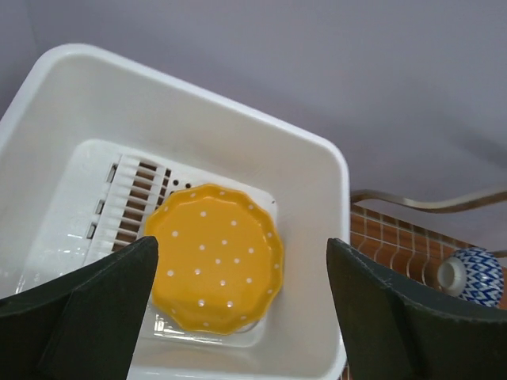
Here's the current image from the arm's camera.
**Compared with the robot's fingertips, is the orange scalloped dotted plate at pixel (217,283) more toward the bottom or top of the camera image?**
bottom

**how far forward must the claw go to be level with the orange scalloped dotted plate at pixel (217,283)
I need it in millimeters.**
98 mm

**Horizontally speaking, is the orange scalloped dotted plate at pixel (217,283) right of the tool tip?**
no

